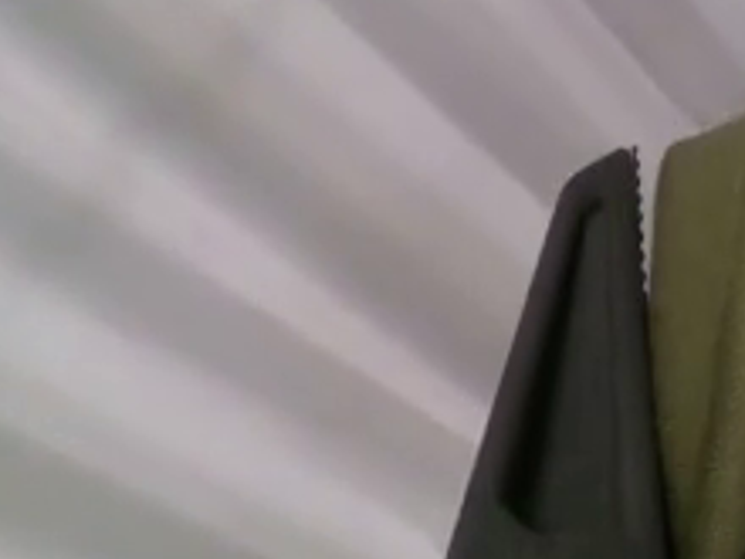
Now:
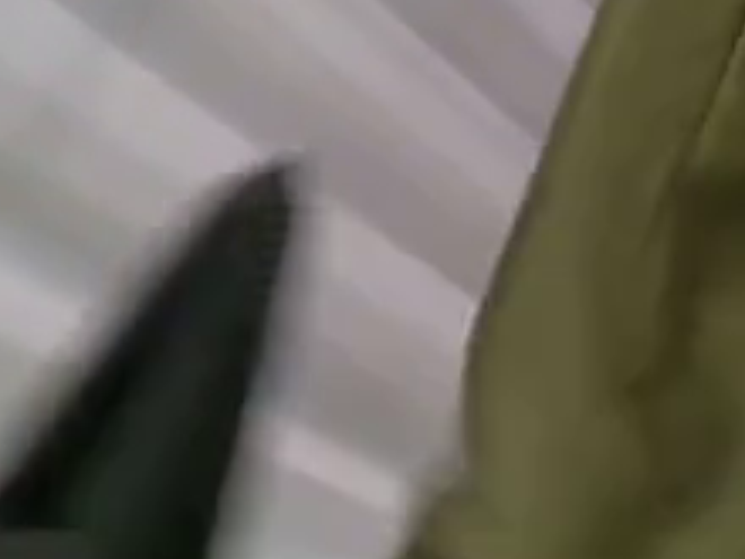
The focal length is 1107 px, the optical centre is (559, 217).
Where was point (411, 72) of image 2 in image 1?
[573, 38]
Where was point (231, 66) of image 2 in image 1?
[406, 15]
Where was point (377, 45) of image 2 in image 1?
[544, 8]
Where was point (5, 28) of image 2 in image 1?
out of view
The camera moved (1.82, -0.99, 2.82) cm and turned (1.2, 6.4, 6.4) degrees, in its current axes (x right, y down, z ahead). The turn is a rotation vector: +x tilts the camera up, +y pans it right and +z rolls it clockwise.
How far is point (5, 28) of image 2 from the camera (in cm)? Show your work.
In image 1: out of view, so can't triangulate
Depth ≈ 97.3 cm
